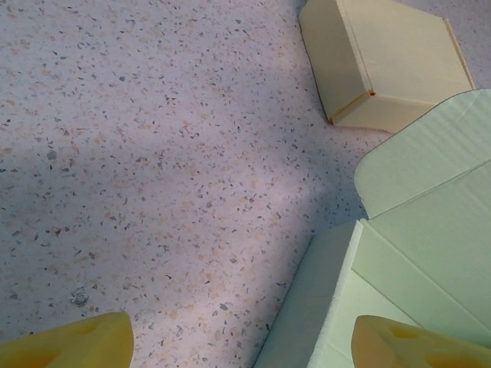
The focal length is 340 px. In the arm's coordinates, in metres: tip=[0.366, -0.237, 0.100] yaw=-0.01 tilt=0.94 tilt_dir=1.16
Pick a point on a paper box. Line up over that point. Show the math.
Paper box: pixel (429, 262)
Spot straight below the gripper: (160, 334)
Error right in the picture: about 0.141 m
Error up in the picture: about 0.040 m
Picture right, in the arm's axes = (cos(yaw), sin(yaw)) = (cos(-0.01), sin(-0.01)) = (1.000, -0.010)
Picture up, in the arm's axes = (-sin(yaw), cos(yaw)) = (0.010, 1.000)
Move = error right * picture right + error up * picture up = 0.141 * (1.000, -0.010) + 0.040 * (0.010, 1.000) = (0.141, 0.039) m
Goal = tip + move = (0.366, -0.237) + (0.141, 0.039) = (0.507, -0.198) m
Distance to move = sqrt(0.141^2 + 0.039^2) = 0.146 m
Lined up before moving (within 0.02 m)? 0.146 >= 0.02, so no
